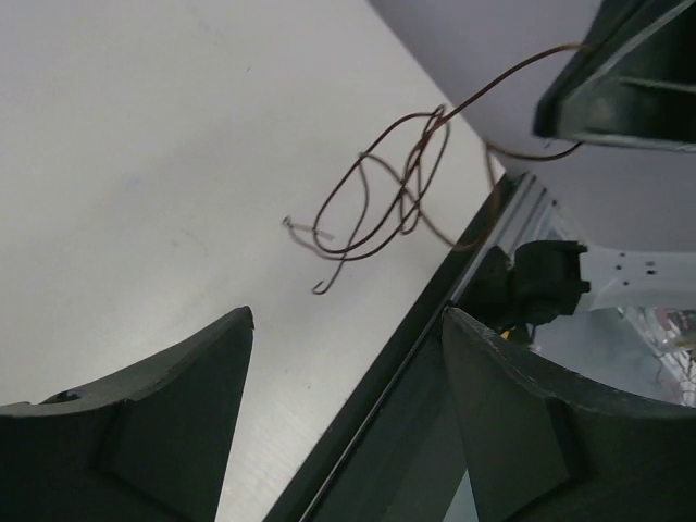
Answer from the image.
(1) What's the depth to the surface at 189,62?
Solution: I'd say 46.8 centimeters.
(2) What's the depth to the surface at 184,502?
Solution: I'd say 9.0 centimeters.
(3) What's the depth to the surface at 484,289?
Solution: I'd say 55.3 centimeters.
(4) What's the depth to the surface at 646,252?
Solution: I'd say 45.8 centimeters.
